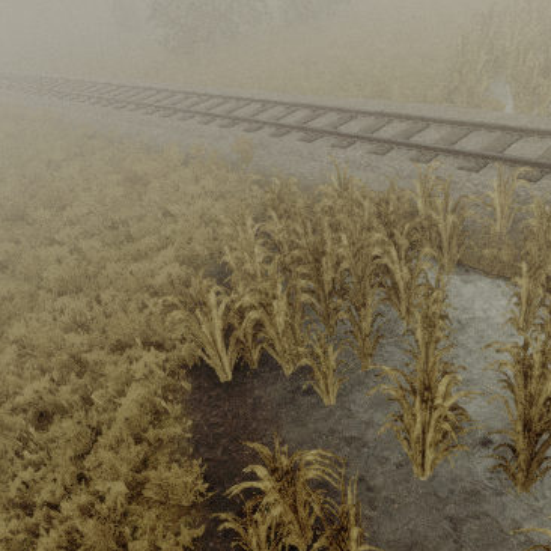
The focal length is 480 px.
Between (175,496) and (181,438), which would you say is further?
(181,438)

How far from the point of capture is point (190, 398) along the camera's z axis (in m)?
7.34

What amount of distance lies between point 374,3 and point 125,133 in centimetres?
2203

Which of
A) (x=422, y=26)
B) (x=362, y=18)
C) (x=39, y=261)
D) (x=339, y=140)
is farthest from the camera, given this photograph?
(x=362, y=18)

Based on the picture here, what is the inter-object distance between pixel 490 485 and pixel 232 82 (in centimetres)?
2027

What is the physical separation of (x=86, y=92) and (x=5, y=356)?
1987 cm

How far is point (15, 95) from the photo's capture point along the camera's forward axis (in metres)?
29.0

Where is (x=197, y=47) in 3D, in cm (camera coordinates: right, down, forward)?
(-439, -1322, 3038)

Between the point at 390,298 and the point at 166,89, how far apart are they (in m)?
17.2

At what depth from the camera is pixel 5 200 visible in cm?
1519

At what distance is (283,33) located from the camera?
3057cm

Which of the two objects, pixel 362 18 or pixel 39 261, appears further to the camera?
pixel 362 18

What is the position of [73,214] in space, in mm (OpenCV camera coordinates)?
(-5127, -1479, 13051)

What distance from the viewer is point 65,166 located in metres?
17.5

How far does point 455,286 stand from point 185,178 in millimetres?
9082

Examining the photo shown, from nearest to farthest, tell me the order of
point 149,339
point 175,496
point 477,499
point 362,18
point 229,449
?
point 477,499
point 175,496
point 229,449
point 149,339
point 362,18

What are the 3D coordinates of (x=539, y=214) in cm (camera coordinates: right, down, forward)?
(399, -89, 706)

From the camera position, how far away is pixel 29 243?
500 inches

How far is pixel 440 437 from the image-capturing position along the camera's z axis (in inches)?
222

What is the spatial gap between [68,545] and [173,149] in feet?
38.8

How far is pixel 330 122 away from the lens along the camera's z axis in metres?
14.2

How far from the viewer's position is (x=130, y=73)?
2831cm

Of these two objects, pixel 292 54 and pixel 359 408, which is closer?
pixel 359 408
